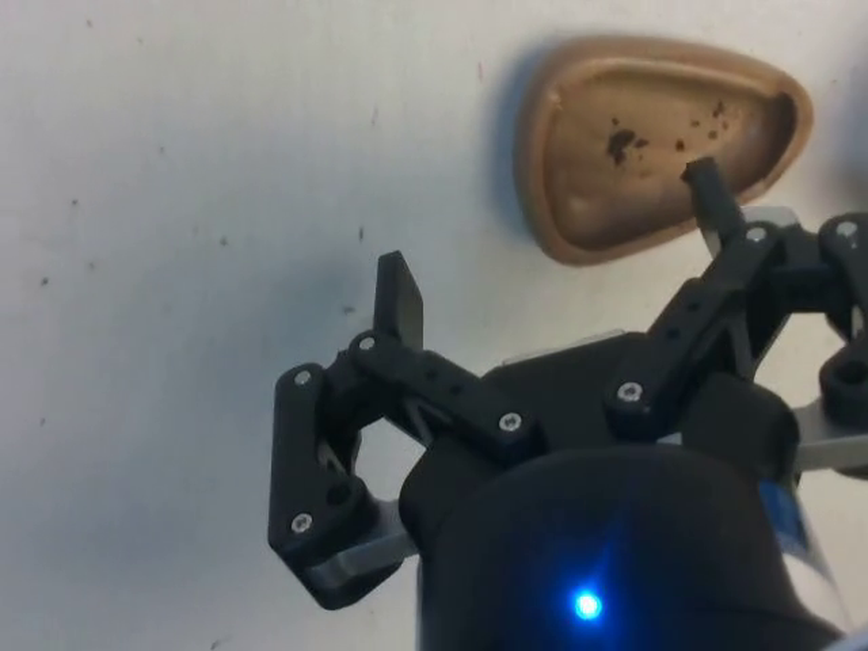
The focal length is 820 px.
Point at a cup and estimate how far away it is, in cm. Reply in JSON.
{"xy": [651, 143], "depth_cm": 27.7}
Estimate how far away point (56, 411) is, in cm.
33.5
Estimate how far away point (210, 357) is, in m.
0.325
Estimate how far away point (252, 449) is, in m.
0.355
